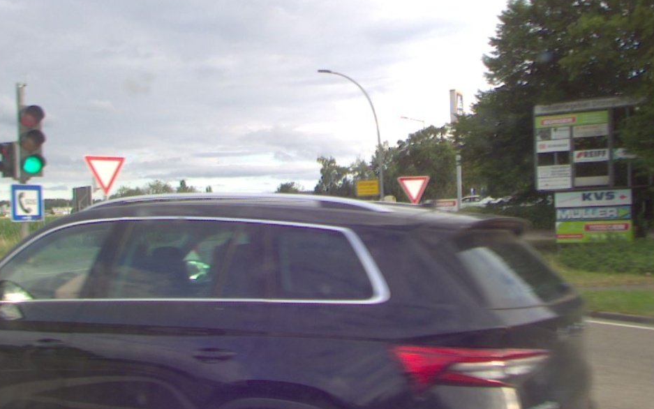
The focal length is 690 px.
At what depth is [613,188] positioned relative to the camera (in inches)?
954

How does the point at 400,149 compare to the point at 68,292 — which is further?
the point at 400,149

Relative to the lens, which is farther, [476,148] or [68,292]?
[476,148]

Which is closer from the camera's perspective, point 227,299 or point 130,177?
point 227,299

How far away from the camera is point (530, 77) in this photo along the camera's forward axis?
2600cm

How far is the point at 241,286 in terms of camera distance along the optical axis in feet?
9.31

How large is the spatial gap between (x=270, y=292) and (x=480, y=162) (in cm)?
2692

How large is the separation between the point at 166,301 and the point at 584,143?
30.3 meters

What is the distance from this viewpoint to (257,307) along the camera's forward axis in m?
2.92

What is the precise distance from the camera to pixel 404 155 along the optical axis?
55.1 meters

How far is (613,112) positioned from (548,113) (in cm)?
212

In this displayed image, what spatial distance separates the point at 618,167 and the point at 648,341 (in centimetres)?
1750

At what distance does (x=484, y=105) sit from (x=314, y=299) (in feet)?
84.2

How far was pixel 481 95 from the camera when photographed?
99.5 ft

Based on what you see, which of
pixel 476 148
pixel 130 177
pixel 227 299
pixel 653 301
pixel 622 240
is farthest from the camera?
pixel 476 148

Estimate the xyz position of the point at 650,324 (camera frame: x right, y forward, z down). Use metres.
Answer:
(4.92, 10.58, 1.76)

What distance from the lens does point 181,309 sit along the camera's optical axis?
9.74 feet

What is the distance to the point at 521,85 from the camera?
26.8m

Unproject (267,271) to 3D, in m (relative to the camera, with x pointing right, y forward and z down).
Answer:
(-0.25, 2.87, 0.27)

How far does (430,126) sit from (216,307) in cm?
5593

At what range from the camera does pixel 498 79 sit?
26.0 metres

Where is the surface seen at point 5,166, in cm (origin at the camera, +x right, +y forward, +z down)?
(-525, 1102, -60)

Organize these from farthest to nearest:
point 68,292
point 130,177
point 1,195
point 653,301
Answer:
point 130,177
point 653,301
point 1,195
point 68,292
